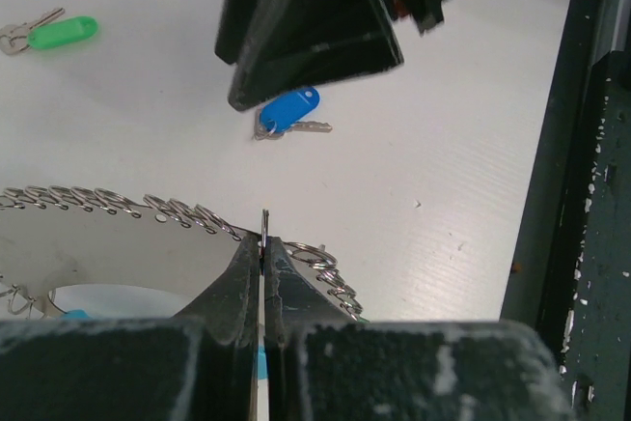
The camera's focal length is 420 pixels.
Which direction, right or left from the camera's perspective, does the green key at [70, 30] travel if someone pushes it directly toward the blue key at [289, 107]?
Right.
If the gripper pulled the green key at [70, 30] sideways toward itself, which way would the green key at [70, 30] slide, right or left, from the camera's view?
Right.
